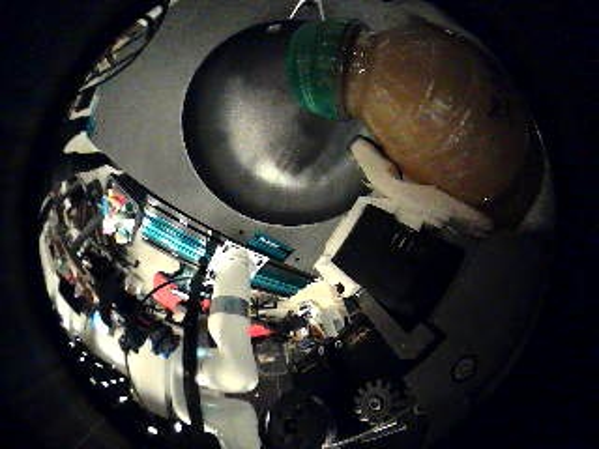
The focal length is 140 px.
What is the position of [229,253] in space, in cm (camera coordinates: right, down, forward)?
(-18.3, 8.9, 36.6)

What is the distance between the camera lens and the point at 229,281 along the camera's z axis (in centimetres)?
31.4

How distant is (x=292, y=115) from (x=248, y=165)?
92mm

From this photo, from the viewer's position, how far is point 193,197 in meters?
0.200

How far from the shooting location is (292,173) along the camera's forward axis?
0.202 m

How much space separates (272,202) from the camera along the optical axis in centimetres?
20.0

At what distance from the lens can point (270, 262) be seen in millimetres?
432

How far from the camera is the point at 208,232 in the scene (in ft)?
1.087

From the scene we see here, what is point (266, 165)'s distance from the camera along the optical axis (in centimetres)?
19.1

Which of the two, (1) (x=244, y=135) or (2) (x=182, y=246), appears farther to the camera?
(2) (x=182, y=246)

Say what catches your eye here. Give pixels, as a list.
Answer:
- grey bench (141, 113)

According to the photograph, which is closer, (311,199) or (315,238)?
(311,199)

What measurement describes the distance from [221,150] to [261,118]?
0.066 meters

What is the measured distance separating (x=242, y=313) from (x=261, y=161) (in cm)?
30.9

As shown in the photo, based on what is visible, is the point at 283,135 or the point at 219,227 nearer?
the point at 283,135

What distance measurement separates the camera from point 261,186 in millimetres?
196

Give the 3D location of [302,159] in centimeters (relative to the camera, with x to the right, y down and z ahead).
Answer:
(0.9, -8.8, 19.5)
